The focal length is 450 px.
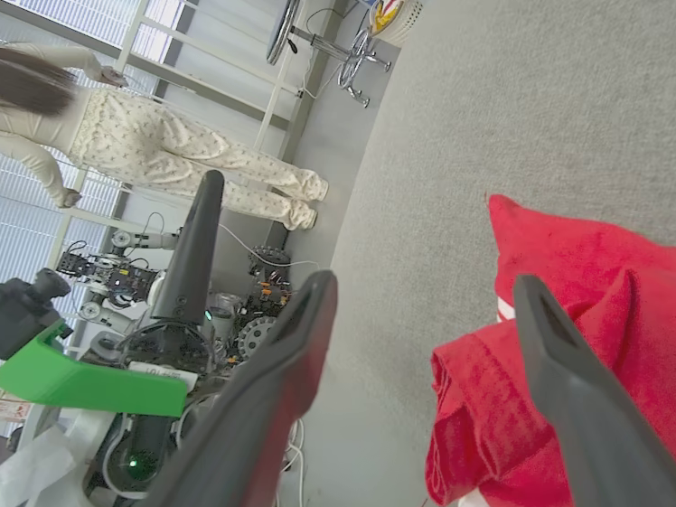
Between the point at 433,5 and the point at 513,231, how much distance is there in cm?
45.1

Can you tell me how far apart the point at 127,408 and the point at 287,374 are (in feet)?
0.610

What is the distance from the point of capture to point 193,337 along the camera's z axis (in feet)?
0.847

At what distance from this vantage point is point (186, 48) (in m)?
3.268

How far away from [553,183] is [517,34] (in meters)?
0.140

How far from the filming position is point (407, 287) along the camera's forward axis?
14.60 inches

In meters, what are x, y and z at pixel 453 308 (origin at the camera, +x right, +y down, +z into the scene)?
(0.079, 0.038, 0.297)

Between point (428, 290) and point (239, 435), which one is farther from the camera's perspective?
point (428, 290)

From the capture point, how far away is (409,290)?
0.363 metres

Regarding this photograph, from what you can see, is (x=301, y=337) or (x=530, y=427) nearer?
(x=301, y=337)

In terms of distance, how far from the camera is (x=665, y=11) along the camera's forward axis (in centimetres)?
18.2

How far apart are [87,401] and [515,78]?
1.013ft

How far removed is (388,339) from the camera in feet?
1.273

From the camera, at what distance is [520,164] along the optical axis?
0.258m

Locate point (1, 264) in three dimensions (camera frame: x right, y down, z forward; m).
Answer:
(-2.047, 0.064, 3.001)

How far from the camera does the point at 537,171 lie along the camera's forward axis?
0.792ft

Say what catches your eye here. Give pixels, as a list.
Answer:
- person (102, 137)

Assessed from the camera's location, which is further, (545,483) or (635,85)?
(635,85)
